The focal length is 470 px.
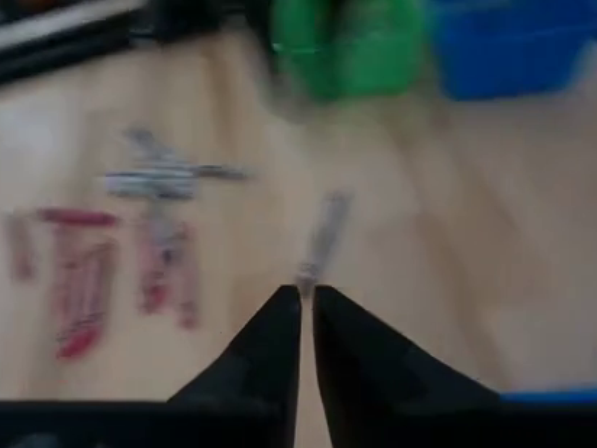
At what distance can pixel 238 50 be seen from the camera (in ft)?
1.65

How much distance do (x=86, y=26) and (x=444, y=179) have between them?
0.50 metres

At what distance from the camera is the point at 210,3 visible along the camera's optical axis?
0.54 meters

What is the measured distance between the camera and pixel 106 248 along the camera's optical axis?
34.3 centimetres

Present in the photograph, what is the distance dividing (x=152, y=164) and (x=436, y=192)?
0.23m

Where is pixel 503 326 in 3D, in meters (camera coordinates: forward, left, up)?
(0.259, -0.110, -0.056)

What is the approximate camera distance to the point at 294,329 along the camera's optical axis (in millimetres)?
80

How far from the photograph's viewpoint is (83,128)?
460 millimetres

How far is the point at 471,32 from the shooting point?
43.7 centimetres

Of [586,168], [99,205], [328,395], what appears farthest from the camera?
[99,205]

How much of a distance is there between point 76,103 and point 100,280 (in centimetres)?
26.2

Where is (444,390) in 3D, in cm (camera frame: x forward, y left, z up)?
(6.2, -1.9, -2.2)

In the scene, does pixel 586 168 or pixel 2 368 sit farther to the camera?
pixel 586 168

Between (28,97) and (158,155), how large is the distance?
24.3 centimetres

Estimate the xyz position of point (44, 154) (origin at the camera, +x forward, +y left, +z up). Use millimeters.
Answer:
(444, 249, 68)

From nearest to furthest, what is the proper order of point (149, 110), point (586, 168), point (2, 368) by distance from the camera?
point (2, 368), point (586, 168), point (149, 110)

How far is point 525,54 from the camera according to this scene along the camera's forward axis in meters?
0.34

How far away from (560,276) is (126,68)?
473 millimetres

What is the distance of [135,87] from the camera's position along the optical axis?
49.4 cm

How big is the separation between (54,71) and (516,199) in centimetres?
52.9

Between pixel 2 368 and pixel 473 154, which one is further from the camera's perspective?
pixel 473 154

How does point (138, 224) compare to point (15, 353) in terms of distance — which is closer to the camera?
point (15, 353)

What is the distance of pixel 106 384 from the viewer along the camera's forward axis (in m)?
0.28
